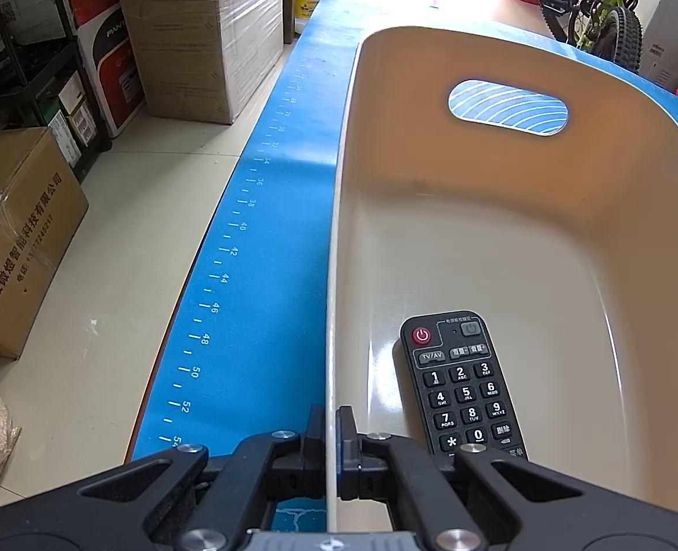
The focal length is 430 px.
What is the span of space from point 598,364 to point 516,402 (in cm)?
6.6

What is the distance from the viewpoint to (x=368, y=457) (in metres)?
0.10

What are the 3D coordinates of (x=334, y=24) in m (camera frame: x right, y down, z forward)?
(-0.004, -0.282, 0.427)

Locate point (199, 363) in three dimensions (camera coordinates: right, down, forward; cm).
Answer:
(-7.3, 4.5, 21.5)

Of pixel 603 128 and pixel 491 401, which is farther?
pixel 603 128

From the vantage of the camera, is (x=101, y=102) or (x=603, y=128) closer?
(x=603, y=128)

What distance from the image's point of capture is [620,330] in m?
0.24

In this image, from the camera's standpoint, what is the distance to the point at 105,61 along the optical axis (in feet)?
2.64

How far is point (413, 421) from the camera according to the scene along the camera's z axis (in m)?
0.20

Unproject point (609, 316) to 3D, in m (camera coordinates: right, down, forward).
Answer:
(0.177, 0.023, 0.244)

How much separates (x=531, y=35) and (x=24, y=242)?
867 mm

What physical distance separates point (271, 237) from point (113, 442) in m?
0.54

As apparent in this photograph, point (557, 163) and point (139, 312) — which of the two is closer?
point (557, 163)

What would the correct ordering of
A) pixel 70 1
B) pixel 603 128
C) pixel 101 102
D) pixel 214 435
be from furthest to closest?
1. pixel 101 102
2. pixel 70 1
3. pixel 603 128
4. pixel 214 435

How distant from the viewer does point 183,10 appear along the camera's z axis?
2.403 feet

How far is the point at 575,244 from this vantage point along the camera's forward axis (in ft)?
0.90

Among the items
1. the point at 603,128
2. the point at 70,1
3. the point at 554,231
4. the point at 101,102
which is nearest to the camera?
the point at 603,128

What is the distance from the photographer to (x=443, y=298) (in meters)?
0.25

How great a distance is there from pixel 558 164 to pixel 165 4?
836mm

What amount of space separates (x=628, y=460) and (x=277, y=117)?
0.34m

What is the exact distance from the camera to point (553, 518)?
57 millimetres

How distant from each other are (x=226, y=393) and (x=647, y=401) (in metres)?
0.24

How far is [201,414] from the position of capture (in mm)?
200
